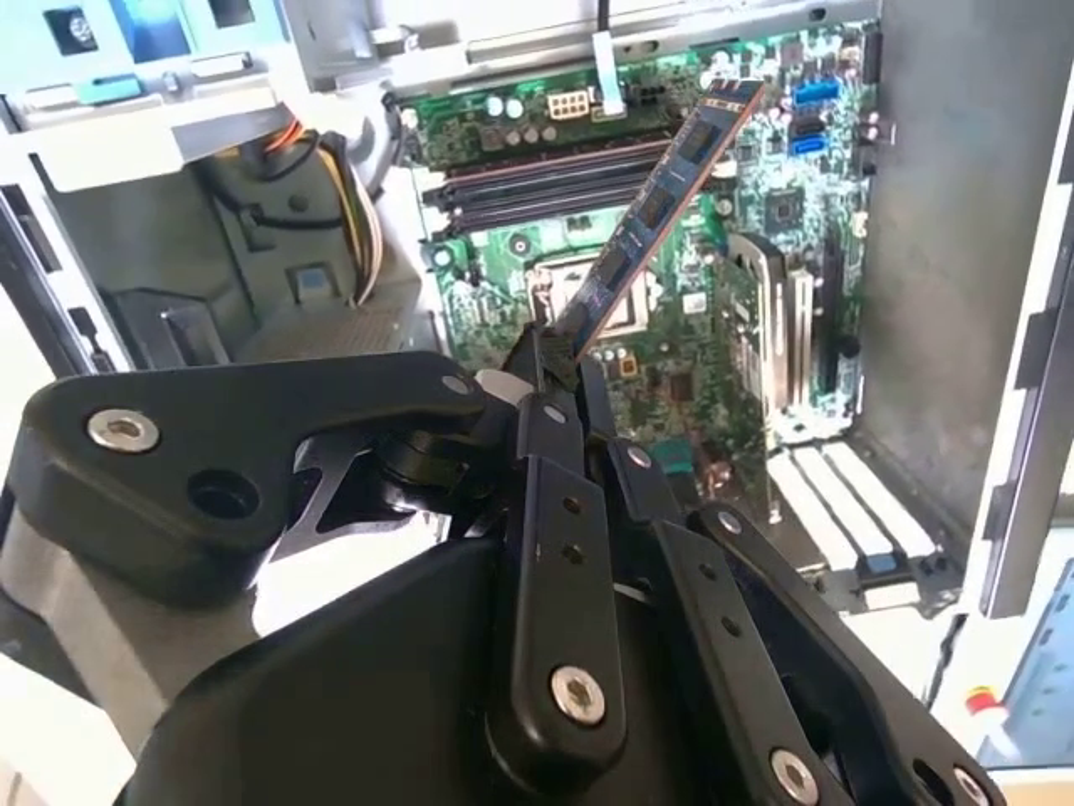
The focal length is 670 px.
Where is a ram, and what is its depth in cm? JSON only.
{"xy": [663, 192], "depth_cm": 14.8}
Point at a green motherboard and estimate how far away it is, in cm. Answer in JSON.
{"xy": [709, 266], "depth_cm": 37.8}
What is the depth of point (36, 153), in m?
0.197
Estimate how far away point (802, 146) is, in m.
0.343
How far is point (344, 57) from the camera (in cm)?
24.2
